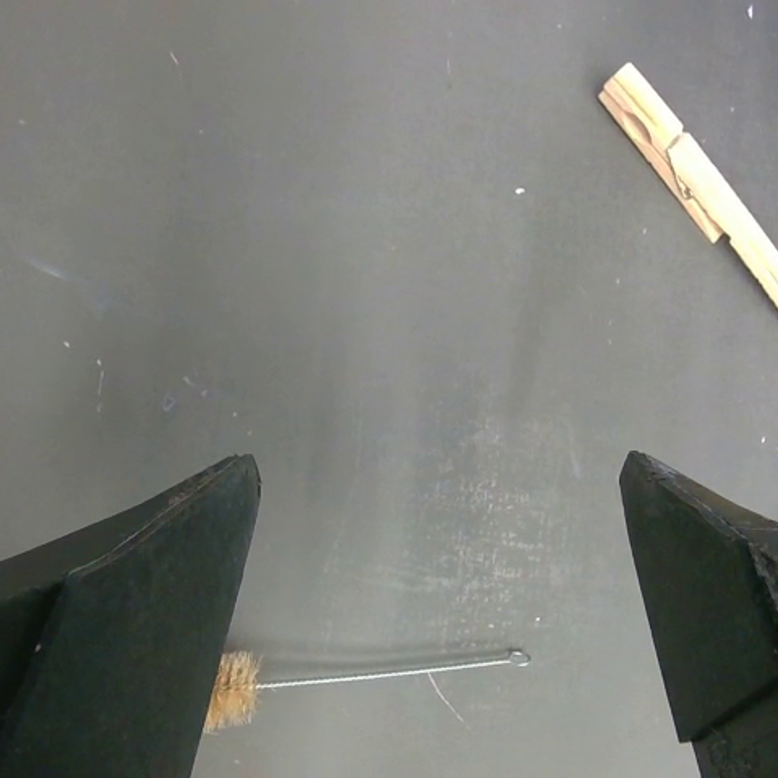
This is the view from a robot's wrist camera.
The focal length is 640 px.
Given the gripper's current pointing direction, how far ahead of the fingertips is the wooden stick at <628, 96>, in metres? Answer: 0.192m
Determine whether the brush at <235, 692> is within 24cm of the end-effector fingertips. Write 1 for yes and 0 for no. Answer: 1
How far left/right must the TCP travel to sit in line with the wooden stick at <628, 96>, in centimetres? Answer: Right 8.2cm
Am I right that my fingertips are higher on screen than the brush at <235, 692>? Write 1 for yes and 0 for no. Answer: 1
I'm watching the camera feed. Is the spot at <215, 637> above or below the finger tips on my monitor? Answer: Below
